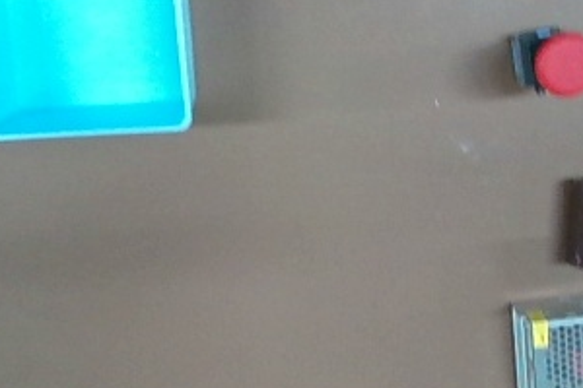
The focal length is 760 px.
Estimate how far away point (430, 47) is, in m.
0.527
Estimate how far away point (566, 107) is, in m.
0.534
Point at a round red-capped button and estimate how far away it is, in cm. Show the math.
Position in the image: (568, 57)
Edges: (567, 33), (567, 96)
Size in the image = 96 − 33 = 63 px
True size ≈ 3.7 cm
Depth = focal length × true size ÷ size in the image = 760 × 3.7 ÷ 63 = 44.6 cm
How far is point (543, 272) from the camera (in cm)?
56.0
